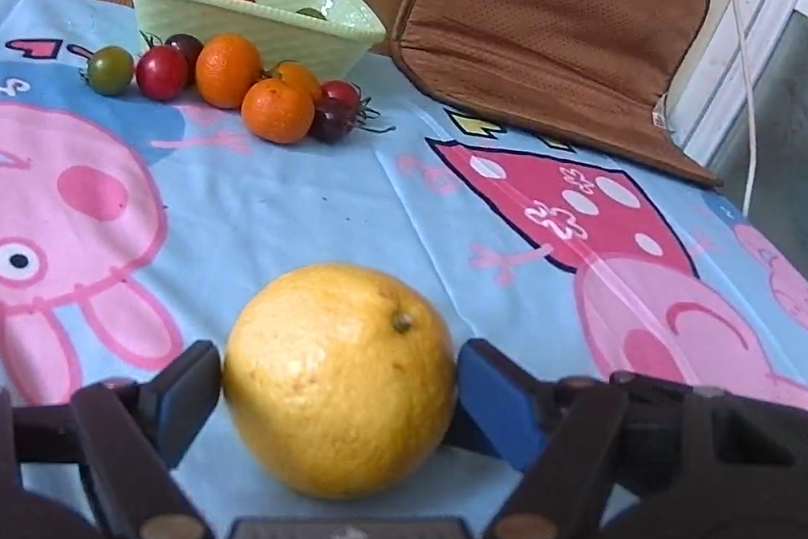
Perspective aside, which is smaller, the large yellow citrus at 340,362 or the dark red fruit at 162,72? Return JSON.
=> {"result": "dark red fruit"}
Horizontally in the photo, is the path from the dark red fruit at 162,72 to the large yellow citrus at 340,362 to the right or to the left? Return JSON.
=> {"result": "right"}
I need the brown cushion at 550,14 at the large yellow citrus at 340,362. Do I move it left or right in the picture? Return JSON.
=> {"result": "left"}
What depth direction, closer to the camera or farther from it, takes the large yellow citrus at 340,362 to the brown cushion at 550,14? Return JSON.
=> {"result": "farther"}
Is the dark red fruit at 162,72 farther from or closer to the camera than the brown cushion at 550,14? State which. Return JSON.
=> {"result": "closer"}
